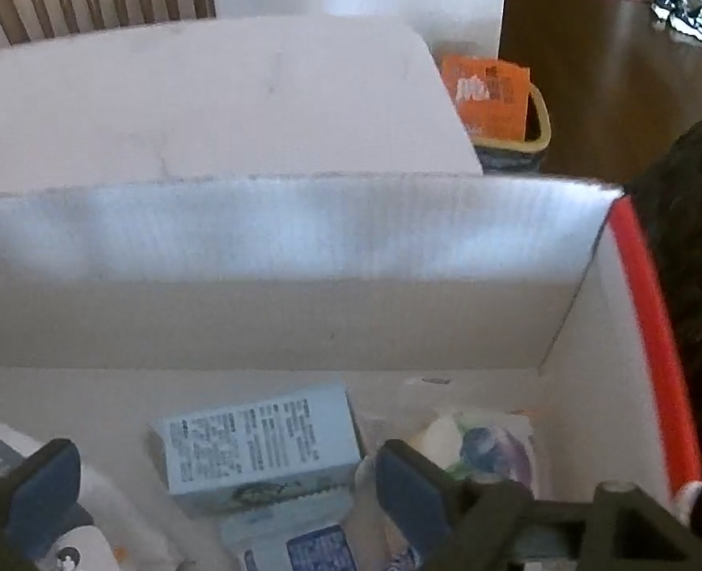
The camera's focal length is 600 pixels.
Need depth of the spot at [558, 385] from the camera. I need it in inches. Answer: 9.1 in
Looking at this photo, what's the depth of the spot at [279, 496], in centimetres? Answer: 21.2 cm
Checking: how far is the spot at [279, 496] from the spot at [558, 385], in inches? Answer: 4.6 in
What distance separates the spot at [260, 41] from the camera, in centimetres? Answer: 42.6 cm
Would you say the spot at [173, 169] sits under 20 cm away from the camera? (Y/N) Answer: N
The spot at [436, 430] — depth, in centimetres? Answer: 20.1 cm
